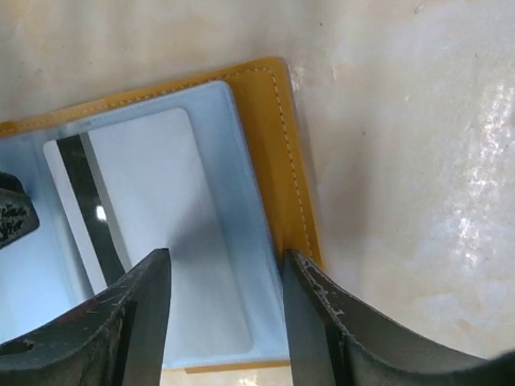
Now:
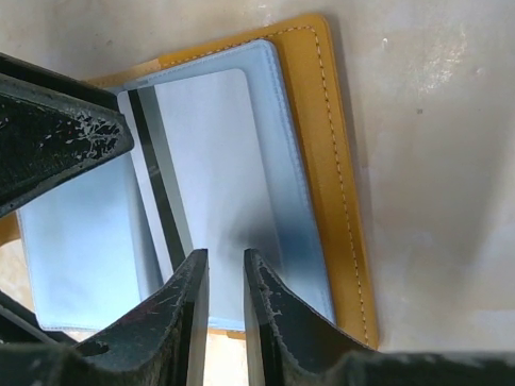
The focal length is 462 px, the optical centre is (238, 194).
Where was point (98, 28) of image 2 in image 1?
[23, 55]
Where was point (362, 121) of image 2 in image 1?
[313, 143]
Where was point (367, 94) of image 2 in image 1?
[317, 119]
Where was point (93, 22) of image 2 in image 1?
[16, 50]
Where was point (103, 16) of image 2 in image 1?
[30, 44]
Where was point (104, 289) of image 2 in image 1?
hidden
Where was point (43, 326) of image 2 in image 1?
out of view
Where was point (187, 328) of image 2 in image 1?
on the gripper
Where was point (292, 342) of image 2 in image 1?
on the gripper
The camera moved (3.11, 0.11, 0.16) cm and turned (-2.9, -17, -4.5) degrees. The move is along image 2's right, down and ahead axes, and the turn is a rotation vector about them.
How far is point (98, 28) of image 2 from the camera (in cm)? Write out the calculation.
In image 1: (23, 55)
Lens distortion: small
With the camera's turn undone = (23, 55) rotated by (2.9, 17, 4.5) degrees = (183, 31)
Shift in x = 183 - 98 = 85 px
Pixels from centre = 183 - 238 = -55 px
Depth = (focal length × move right - pixels from centre × move ahead) / shift = (462 × 3.11 - (-55) × 0.16) / 85 = (1436.82 - (-8.8)) / 85 = 1445.62 / 85 = 17.0 cm
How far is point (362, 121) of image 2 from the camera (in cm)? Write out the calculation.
In image 1: (313, 143)
Lens distortion: small
With the camera's turn undone = (313, 143) rotated by (2.9, 17, 4.5) degrees = (472, 125)
Shift in x = 472 - 362 = 110 px
Pixels from centre = 472 - 238 = 234 px
Depth = (focal length × move right - pixels from centre × move ahead) / shift = (462 × 3.11 - 234 × 0.16) / 110 = (1436.82 - 37.44) / 110 = 1399.38 / 110 = 12.7 cm
